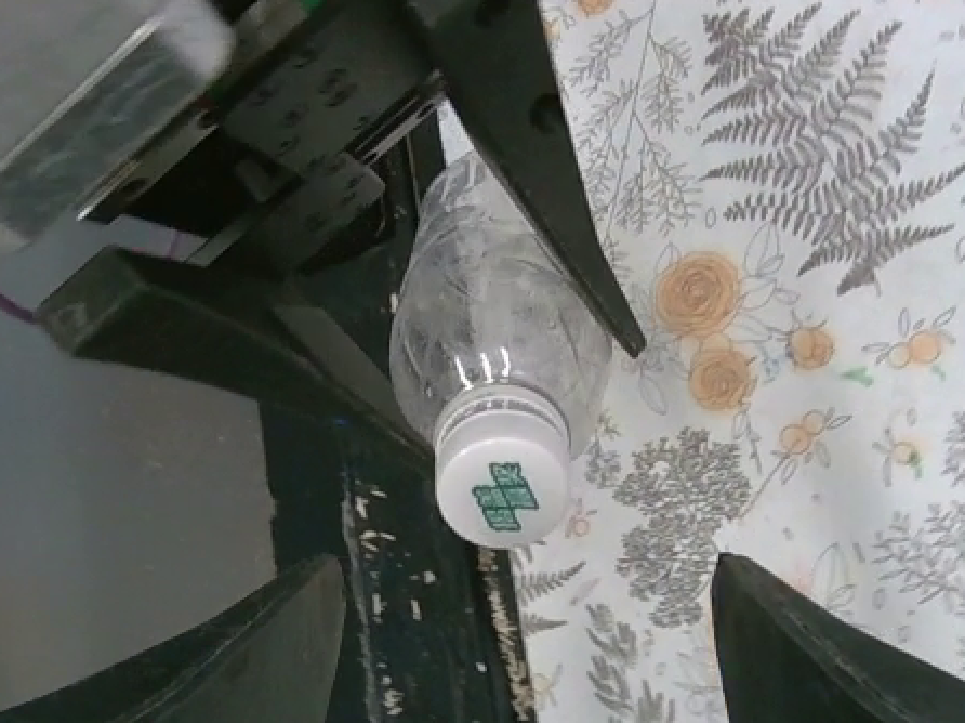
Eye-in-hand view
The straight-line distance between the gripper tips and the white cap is 1.4 inches.
